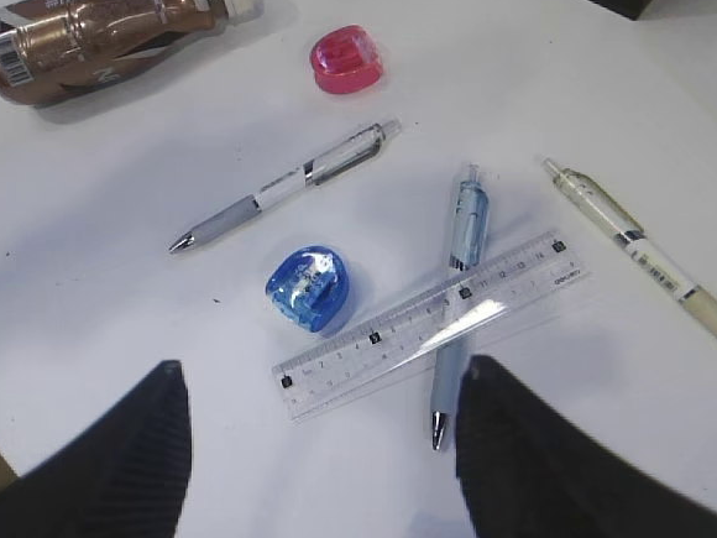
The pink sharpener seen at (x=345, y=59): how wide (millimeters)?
~39 millimeters
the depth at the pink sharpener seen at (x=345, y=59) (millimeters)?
~362 millimeters
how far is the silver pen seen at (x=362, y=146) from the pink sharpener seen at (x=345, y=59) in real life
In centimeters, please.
~5.7 centimeters
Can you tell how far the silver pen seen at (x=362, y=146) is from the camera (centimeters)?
~34.5 centimeters
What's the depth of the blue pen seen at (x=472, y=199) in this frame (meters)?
~0.321 meters
